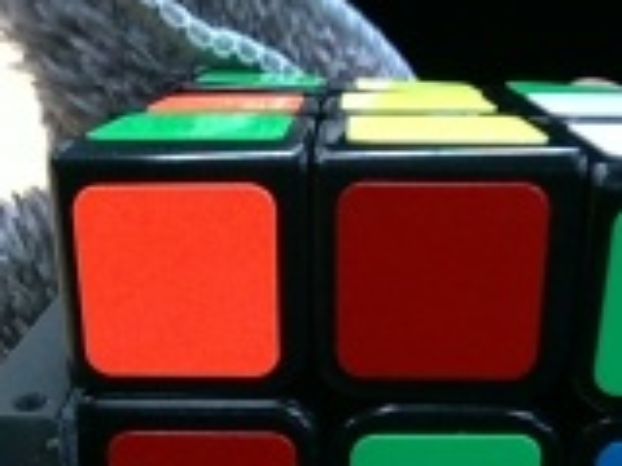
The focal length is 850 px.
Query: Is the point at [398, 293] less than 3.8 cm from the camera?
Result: Nope.
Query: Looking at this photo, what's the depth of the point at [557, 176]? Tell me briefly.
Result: Maybe 6.5 cm.
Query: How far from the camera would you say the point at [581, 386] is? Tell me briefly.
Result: The point at [581, 386] sits about 6.8 cm away.
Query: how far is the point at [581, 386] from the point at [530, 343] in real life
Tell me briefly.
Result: approx 0.6 cm
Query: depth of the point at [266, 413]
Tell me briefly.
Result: It's about 7.1 cm away.
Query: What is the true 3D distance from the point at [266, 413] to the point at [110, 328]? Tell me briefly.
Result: Just about 1.5 cm.
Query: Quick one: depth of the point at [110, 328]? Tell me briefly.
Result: 7.0 cm from the camera.
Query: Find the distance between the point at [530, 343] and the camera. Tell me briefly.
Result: That's 6.8 cm.
